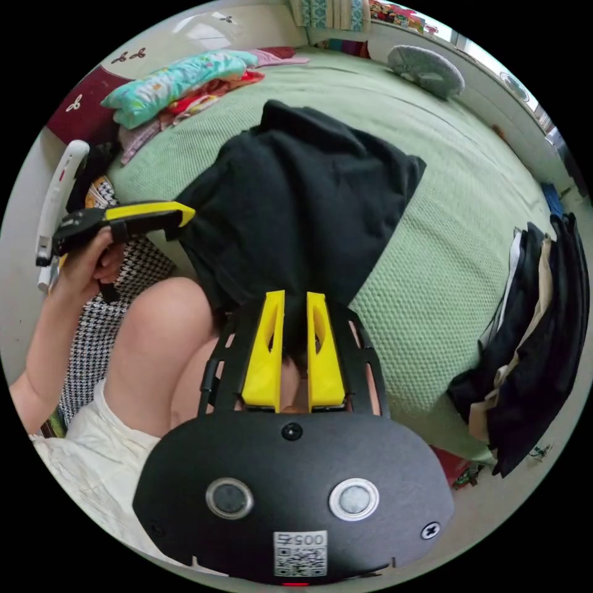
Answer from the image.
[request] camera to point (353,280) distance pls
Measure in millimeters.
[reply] Approximately 185 millimeters.
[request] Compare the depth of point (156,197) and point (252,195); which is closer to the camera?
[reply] Point (252,195).
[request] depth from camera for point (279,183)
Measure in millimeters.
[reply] Approximately 182 millimeters.
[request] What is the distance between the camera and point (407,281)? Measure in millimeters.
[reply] Approximately 183 millimeters.
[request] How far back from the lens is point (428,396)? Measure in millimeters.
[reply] Approximately 166 millimeters.
